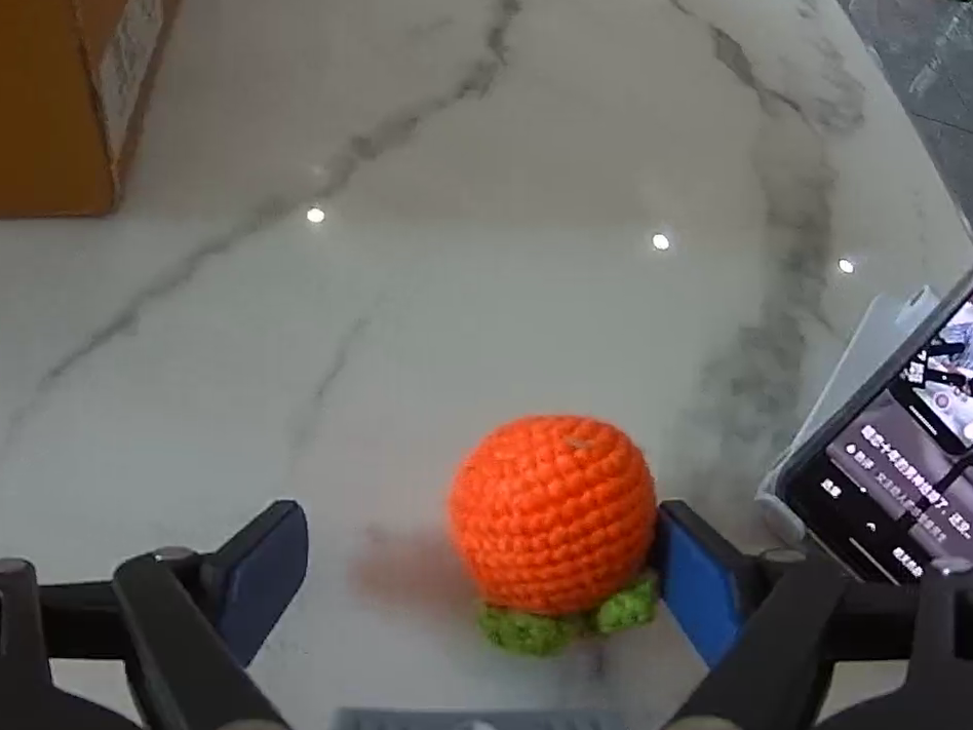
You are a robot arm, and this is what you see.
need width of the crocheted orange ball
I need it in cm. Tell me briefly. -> 3.7 cm wide.
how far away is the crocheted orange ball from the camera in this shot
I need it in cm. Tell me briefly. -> The camera is 12.5 cm from the crocheted orange ball.
